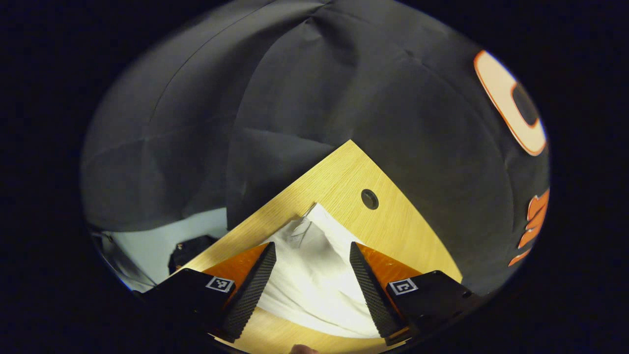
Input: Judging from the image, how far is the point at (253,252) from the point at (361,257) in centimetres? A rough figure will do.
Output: ~9 centimetres
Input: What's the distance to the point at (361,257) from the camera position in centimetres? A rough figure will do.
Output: ~11 centimetres
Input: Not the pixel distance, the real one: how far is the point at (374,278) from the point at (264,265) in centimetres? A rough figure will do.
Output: ~8 centimetres
